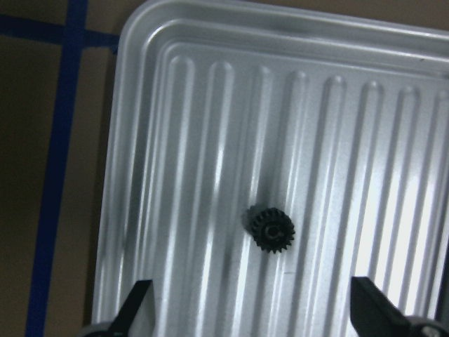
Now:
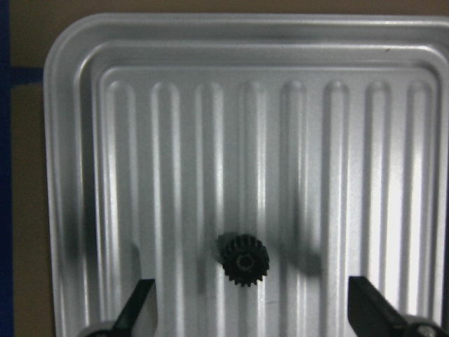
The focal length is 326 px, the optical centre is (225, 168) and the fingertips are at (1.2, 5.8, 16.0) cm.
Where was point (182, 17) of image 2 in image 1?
[249, 5]
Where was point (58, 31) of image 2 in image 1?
[137, 3]
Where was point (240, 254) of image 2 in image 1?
[269, 224]
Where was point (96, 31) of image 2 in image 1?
[169, 7]
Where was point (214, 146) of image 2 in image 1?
[258, 125]
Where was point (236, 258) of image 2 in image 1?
[265, 227]
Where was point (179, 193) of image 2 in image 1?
[221, 163]
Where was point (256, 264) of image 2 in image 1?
[282, 234]
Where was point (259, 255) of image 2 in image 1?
[286, 227]
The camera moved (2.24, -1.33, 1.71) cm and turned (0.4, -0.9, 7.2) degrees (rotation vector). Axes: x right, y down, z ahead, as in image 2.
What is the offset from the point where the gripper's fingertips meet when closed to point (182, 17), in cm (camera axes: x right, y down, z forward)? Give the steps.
Match in image 1: (249, 5)
Lens distortion: small
Without the rotation = (249, 5) rotated by (-0.4, 0.9, -7.2) degrees = (234, 6)
Parallax in x = 234 − 182 = 52 px
Pixels from centre = 234 − 225 = 9 px
Depth = (focal length × move right − pixels from centre × move ahead) ÷ parallax = (326 × 2.24 − 9 × 1.71) ÷ 52 = (730.24 − 15.39) ÷ 52 = 714.85 ÷ 52 = 13.7 cm
Right of the camera = (x − centre x) × depth ÷ focal length = (182 − 225) × 13.7 ÷ 326 = -1.8 cm
Down from the camera = (y − centre y) × depth ÷ focal length = (17 − 168) × 13.7 ÷ 326 = -6.3 cm
Offset = (right, down, depth) − fingertips = (-1.8, -6.3, 13.7) − (1.2, 5.8, 16.0) = (-3.0, -12.1, -2.3) cm
Between the fingers? no
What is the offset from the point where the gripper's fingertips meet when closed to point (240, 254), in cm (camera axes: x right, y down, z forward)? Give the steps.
Match in image 1: (269, 224)
Lens distortion: small
Without the rotation = (269, 224) rotated by (-0.4, 0.9, -7.2) degrees = (281, 220)
Parallax in x = 281 − 240 = 41 px
Pixels from centre = 281 − 225 = 56 px
Depth = (focal length × move right − pixels from centre × move ahead) ÷ parallax = (326 × 2.24 − 56 × 1.71) ÷ 41 = (730.24 − 95.76) ÷ 41 = 634.48 ÷ 41 = 15.5 cm
Right of the camera = (x − centre x) × depth ÷ focal length = (240 − 225) × 15.5 ÷ 326 = 0.7 cm
Down from the camera = (y − centre y) × depth ÷ focal length = (254 − 168) × 15.5 ÷ 326 = 4.1 cm
Offset = (right, down, depth) − fingertips = (0.7, 4.1, 15.5) − (1.2, 5.8, 16.0) = (-0.5, -1.7, -0.5) cm
Between the fingers? maybe
